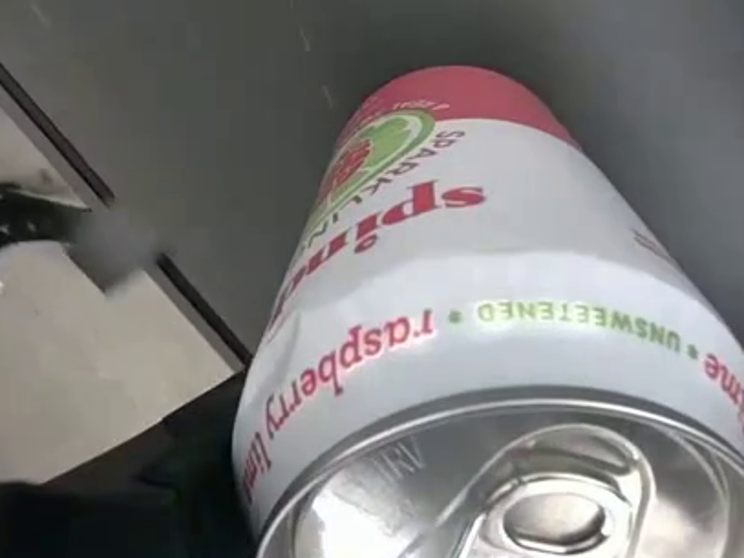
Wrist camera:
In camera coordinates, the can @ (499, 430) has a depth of 65 millimetres.
